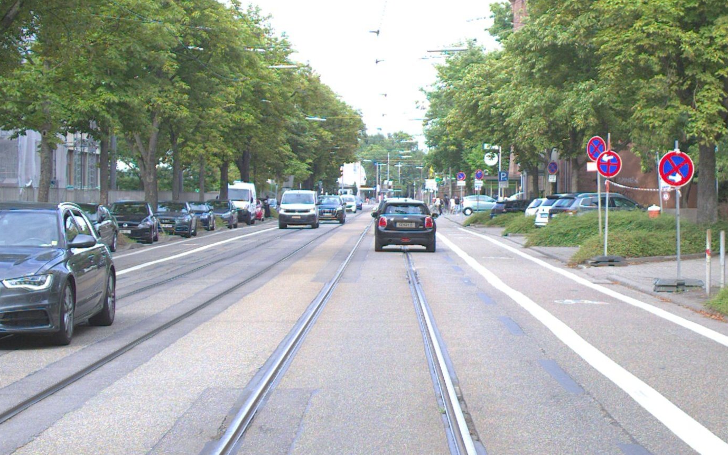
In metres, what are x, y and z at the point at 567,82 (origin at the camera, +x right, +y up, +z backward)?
(8.22, 5.83, -73.05)

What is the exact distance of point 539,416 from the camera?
12588 millimetres

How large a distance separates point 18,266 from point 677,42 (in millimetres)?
25921

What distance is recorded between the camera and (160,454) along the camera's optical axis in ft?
34.7

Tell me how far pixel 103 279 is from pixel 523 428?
842 centimetres

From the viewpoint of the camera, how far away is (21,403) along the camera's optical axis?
1317 centimetres

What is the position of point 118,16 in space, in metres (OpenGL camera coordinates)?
(-6.41, 5.46, -47.32)

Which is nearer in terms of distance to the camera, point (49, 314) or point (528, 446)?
point (528, 446)

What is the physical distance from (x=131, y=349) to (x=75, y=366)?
1.78m

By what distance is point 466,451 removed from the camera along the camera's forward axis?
10.8m

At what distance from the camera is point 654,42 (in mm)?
41428

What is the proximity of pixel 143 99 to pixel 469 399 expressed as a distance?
43.2 metres

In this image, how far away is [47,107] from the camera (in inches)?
1821

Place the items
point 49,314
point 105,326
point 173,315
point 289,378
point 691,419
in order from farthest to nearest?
point 173,315 > point 105,326 > point 49,314 > point 289,378 > point 691,419

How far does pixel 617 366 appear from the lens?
16703 millimetres

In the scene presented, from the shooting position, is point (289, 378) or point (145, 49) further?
point (145, 49)

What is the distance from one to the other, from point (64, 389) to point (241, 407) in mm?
1833

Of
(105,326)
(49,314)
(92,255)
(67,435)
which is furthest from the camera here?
(105,326)

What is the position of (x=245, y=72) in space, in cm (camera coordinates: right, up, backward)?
(-511, 667, -7843)

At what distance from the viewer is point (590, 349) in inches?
728

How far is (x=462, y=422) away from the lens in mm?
12242

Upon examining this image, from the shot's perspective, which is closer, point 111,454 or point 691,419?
point 111,454

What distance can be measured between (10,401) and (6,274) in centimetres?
484
